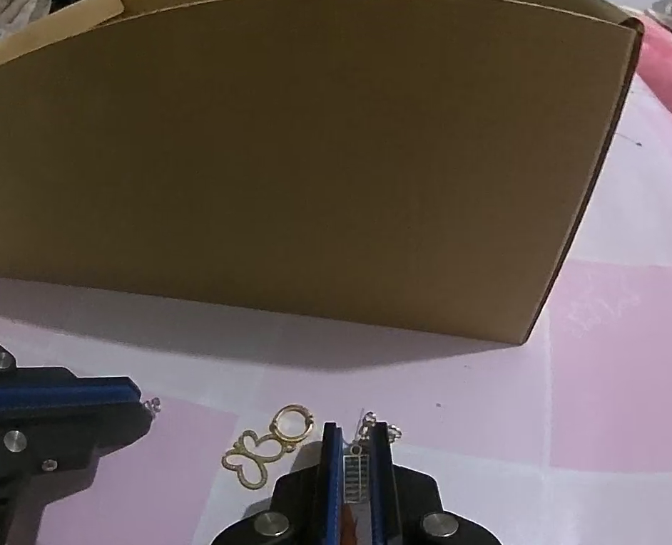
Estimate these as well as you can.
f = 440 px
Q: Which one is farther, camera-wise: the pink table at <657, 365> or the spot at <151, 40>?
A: the pink table at <657, 365>
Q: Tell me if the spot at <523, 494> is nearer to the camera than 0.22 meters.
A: yep
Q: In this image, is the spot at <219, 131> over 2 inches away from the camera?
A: yep
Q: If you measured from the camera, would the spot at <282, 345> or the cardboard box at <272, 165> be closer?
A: the cardboard box at <272, 165>
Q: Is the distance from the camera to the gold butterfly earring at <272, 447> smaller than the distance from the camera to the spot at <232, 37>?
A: nope
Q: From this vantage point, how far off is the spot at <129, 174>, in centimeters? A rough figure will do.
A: around 12 centimeters
